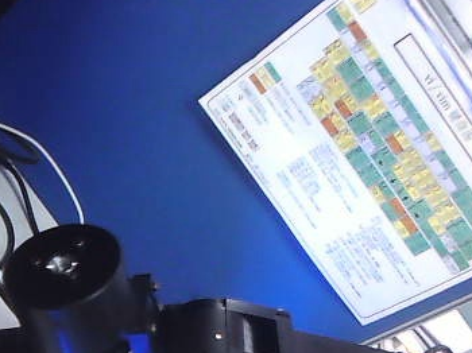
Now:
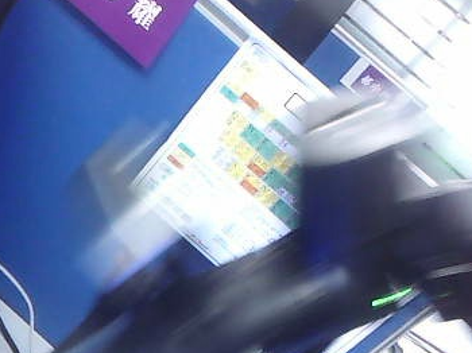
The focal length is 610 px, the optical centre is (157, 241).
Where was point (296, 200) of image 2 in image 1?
moved
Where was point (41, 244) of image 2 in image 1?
[88, 141]
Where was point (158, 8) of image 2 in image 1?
out of view
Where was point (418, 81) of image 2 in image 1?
out of view
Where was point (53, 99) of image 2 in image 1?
out of view
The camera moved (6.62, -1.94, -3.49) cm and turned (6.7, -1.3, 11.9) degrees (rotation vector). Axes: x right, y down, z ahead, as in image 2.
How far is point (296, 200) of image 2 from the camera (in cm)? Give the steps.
Match in image 1: it moved, so can't triangulate
Depth ≈ 28.7 cm
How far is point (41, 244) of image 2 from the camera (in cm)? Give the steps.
Match in image 1: (88, 141)
Lens distortion: small
Corrected for the turn = (88, 141) rotated by (-6.7, 1.3, -11.9) degrees = (91, 228)
Parallax in x = 91 − 41 = 50 px
Pixels from centre = 91 − 157 = -66 px
Depth = (focal length × move right − pixels from centre × move ahead) / parallax = (610 × 6.62 − (-66) × (-3.49)) / 50 = (4038.2 − 230.34) / 50 = 3807.86 / 50 = 76.2 cm
